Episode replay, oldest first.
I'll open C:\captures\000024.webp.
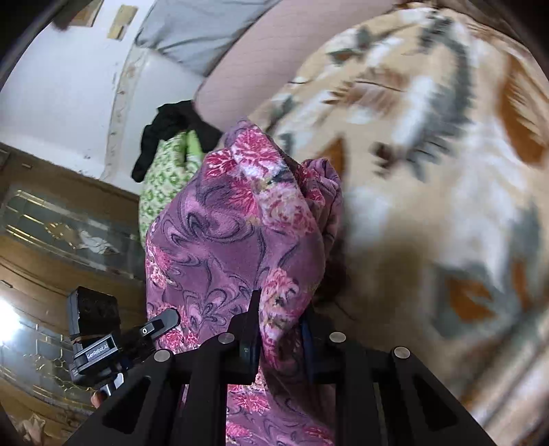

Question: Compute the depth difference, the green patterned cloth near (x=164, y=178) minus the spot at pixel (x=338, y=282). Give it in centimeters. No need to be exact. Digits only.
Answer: 39

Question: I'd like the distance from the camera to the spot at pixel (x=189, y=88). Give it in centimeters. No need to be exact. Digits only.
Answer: 65

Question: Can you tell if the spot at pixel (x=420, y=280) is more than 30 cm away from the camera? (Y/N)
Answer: N

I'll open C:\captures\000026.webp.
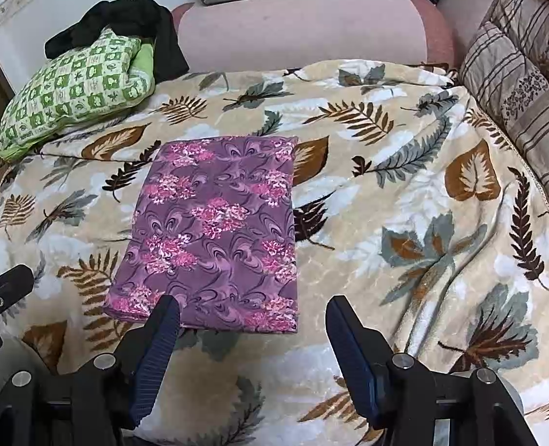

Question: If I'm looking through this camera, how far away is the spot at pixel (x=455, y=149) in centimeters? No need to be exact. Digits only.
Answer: 45

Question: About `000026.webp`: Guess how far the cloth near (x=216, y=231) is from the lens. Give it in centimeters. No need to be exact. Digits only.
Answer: 36

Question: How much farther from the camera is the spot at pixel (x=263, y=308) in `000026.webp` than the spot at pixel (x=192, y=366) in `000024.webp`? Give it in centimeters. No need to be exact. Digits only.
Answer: 24

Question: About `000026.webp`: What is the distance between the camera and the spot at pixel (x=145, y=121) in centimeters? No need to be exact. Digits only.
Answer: 63

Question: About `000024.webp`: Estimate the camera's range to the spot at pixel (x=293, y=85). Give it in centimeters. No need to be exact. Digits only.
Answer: 38

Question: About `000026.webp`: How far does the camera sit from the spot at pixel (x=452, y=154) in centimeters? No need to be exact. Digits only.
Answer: 45

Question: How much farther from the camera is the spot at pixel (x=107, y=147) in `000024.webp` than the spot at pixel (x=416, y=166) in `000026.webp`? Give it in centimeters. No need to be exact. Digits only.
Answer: 43

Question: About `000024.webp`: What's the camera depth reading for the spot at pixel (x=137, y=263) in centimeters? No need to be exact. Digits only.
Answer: 114

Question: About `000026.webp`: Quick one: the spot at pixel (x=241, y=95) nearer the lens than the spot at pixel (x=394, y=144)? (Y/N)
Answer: N

